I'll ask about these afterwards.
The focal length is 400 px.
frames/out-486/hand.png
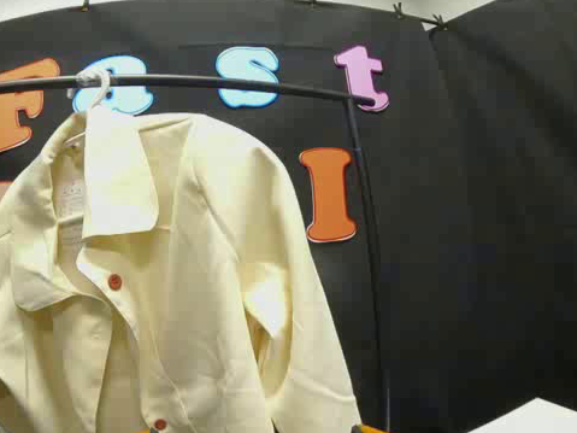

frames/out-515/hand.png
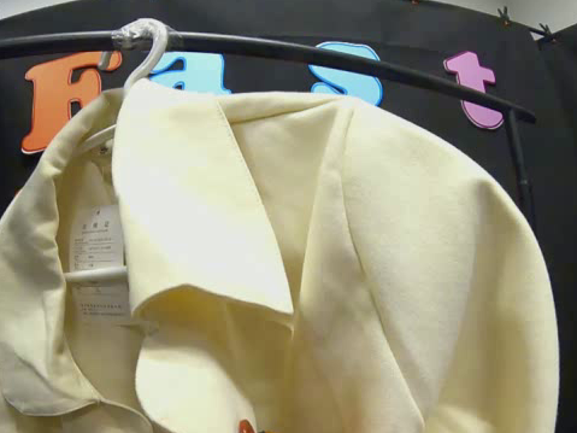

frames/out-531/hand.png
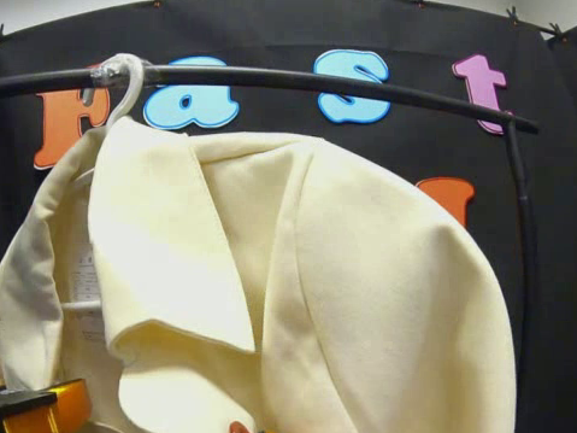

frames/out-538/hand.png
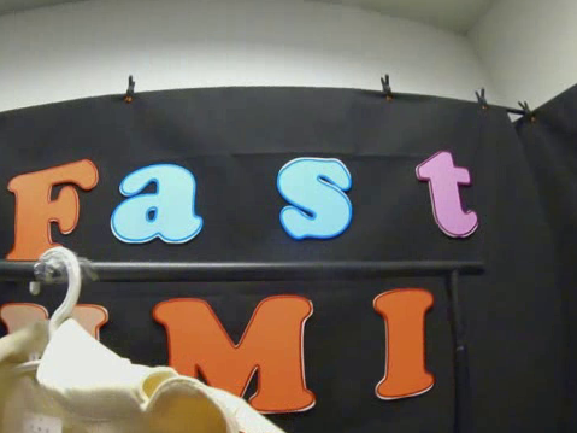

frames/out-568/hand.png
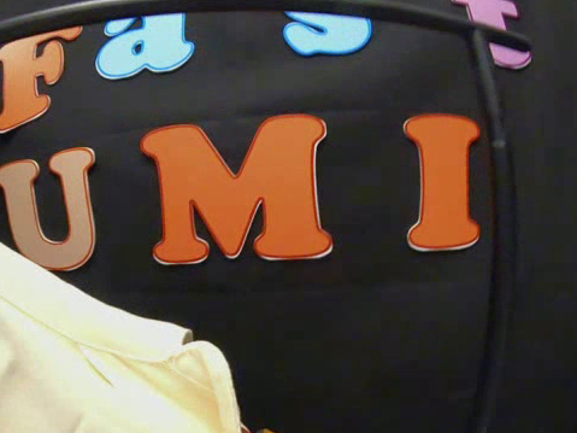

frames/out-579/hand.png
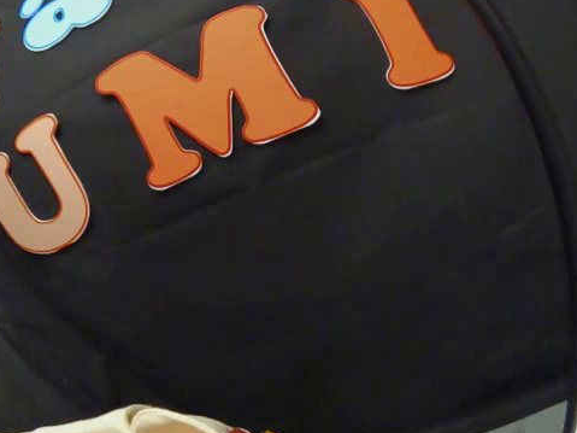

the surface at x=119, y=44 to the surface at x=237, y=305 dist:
66.6 cm
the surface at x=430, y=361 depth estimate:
76.8 cm
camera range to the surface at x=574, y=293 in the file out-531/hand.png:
85.6 cm
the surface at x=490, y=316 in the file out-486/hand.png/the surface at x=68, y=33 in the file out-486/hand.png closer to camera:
the surface at x=68, y=33 in the file out-486/hand.png
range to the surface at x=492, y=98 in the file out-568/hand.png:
22.9 cm
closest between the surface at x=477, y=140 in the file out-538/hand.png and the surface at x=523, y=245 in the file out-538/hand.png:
the surface at x=523, y=245 in the file out-538/hand.png
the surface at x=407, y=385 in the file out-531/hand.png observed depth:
13.9 cm
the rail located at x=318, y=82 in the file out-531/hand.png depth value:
30.4 cm
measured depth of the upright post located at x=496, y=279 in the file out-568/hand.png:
24.3 cm
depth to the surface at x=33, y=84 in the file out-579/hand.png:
66.8 cm
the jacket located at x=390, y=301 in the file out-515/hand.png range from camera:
13.3 cm
